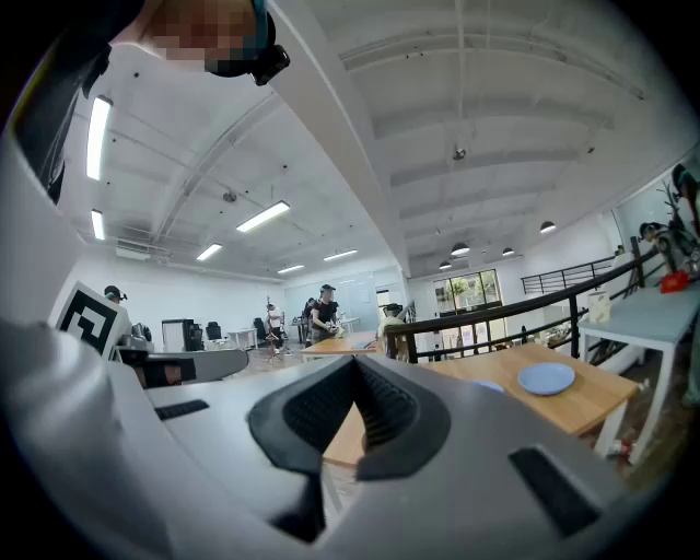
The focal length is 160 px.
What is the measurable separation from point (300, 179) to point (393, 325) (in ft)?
10.131

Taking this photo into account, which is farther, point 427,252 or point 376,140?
point 427,252

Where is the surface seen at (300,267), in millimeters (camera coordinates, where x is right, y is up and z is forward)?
(-2183, 299, 6229)

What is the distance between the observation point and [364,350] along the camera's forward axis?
150.2 centimetres

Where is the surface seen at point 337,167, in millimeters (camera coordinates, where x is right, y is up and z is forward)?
(-130, 743, 1021)

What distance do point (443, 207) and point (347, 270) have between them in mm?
3805

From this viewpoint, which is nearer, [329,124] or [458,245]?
[329,124]

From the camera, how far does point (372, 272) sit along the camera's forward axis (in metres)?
5.920

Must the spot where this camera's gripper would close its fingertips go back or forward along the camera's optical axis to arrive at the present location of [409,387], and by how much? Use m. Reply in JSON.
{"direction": "back", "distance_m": 0.043}

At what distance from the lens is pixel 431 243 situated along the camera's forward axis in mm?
5921

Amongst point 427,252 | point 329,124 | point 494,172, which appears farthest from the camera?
point 427,252

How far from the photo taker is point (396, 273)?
19.026 feet

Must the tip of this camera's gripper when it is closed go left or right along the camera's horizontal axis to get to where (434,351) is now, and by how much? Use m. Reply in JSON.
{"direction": "right", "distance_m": 0.578}

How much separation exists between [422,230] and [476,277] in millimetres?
3269

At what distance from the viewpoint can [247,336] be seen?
5.000 meters

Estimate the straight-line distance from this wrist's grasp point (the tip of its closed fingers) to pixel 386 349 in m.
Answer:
1.234

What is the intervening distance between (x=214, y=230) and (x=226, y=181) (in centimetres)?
205.9

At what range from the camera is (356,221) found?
479.3 cm

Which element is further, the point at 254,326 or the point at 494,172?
the point at 254,326

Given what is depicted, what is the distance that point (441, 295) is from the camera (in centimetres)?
622.4

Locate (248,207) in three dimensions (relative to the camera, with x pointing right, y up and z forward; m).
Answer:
(-2.436, 1.540, 3.199)

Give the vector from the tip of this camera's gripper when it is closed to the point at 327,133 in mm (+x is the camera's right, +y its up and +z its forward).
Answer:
(-154, 846, 645)

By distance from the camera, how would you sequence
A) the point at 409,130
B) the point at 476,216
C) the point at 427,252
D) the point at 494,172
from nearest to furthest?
the point at 409,130 < the point at 494,172 < the point at 476,216 < the point at 427,252

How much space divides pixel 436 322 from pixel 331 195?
3434 millimetres

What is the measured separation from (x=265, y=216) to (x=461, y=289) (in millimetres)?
6980

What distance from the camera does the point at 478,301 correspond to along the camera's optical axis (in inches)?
227.30

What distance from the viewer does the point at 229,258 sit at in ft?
16.166
